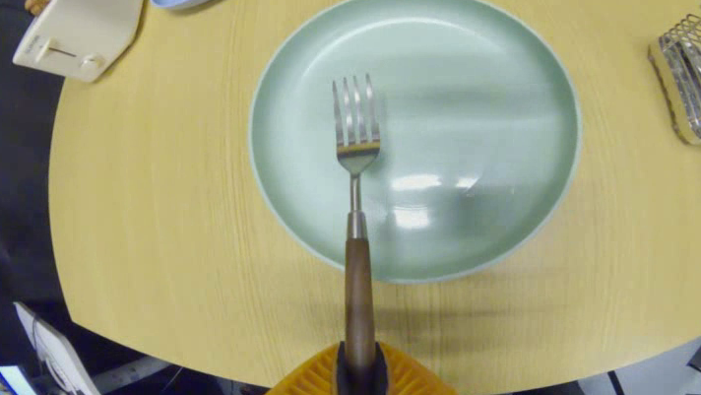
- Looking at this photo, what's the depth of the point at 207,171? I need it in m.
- 0.24 metres
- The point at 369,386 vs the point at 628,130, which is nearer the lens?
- the point at 369,386
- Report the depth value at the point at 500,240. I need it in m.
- 0.16 metres
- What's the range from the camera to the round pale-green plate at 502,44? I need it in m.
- 0.17 metres
